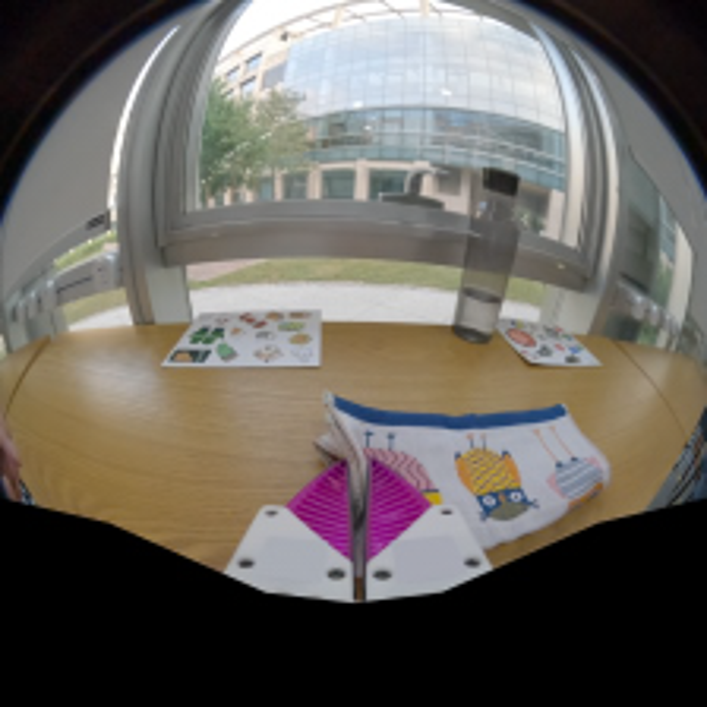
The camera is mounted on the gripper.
Input: In the actual world, the spot at <301, 484> is how far from the spot at <525, 336>?
Options: 29.2 centimetres | 46.6 centimetres
Output: 46.6 centimetres
Input: Give me the range from the camera to the spot at <534, 181>.
Options: 46.7 centimetres | 80.2 centimetres
Output: 46.7 centimetres
Input: Measure how far the spot at <228, 134> and the spot at <269, 172> are from each other.
Options: 7.6 centimetres | 2.3 centimetres | 4.2 centimetres | 13.9 centimetres
Output: 13.9 centimetres
Input: What's the depth to the spot at <228, 134>?
Options: 19.3 centimetres | 38.0 centimetres | 13.8 centimetres | 27.1 centimetres
Output: 38.0 centimetres
Input: Work out how far the spot at <216, 361> is from the camera's viewpoint.
Options: 49.0 centimetres | 34.0 centimetres
Output: 34.0 centimetres
Input: what is distance between the spot at <181, 374> and the spot at <216, 361>
Options: 1.9 centimetres | 3.1 centimetres | 5.3 centimetres | 8.8 centimetres
Output: 5.3 centimetres
Input: Depth reading at the spot at <269, 172>?
Options: 46.4 centimetres | 30.4 centimetres
Output: 46.4 centimetres
